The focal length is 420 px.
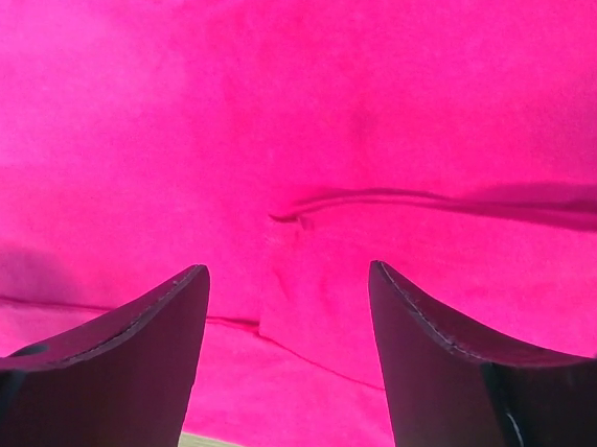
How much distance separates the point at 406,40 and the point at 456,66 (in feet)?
0.083

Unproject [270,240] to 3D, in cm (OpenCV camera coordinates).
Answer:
(-1.7, 1.0, 24.8)

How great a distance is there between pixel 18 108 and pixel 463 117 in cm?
26.8

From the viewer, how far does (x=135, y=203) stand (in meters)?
0.267

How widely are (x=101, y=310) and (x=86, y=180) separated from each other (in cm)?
10.9

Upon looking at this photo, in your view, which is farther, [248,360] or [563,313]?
[248,360]

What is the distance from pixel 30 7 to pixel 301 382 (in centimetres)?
28.7

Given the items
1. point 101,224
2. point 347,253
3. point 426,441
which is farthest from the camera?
point 101,224

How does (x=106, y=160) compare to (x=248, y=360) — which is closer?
(x=106, y=160)

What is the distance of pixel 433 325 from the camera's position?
8.7 cm

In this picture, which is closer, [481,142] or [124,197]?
[481,142]

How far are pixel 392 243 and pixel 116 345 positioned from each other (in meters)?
0.174

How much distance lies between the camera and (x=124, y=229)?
28.0cm

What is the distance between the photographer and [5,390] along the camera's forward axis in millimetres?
50

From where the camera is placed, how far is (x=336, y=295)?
0.253 metres

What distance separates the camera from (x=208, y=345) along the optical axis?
0.991 ft

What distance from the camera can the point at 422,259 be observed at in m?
0.228

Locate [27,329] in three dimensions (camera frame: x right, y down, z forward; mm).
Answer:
(-234, 92, 356)

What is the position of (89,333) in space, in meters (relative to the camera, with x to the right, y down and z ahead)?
(-0.043, 0.023, 0.084)

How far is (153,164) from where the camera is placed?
25.1 centimetres

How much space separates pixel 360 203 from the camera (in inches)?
8.74

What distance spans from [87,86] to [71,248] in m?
0.124

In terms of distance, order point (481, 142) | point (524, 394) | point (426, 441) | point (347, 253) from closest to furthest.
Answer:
point (524, 394), point (426, 441), point (481, 142), point (347, 253)
